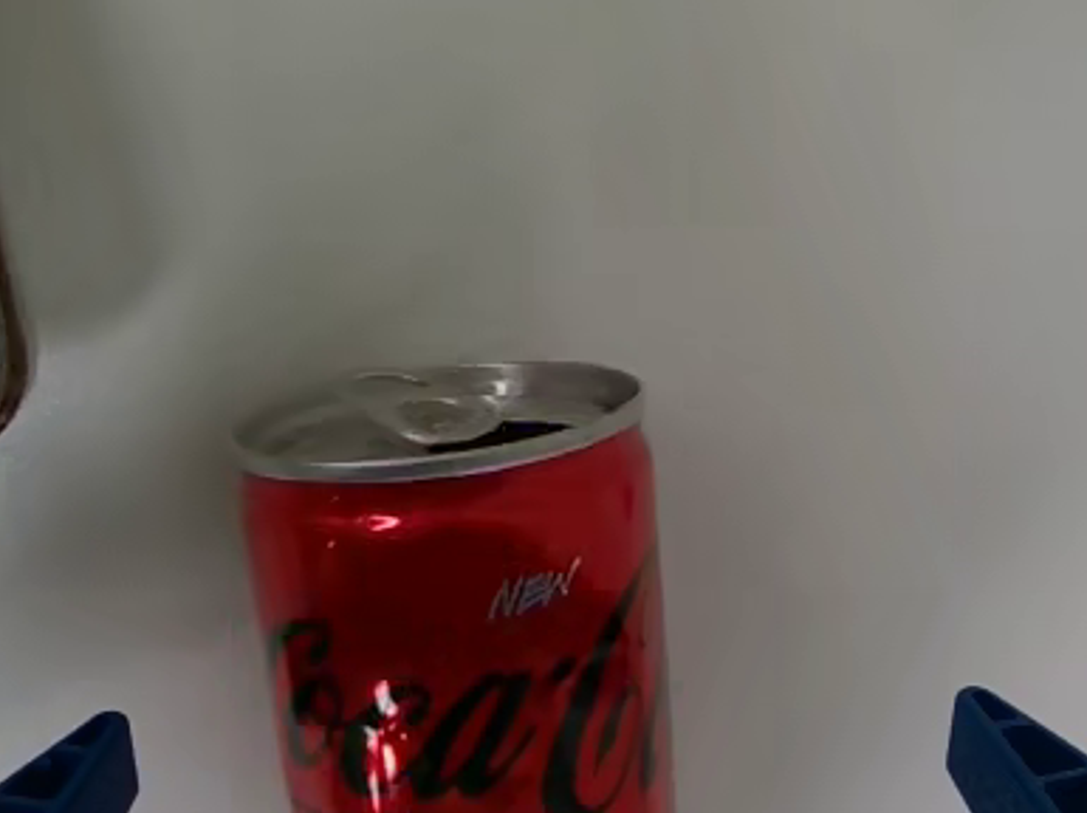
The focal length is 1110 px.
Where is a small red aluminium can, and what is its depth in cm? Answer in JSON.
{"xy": [464, 630], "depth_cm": 12.3}
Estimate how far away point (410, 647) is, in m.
0.123
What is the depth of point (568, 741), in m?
0.128
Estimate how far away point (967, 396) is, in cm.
19.6
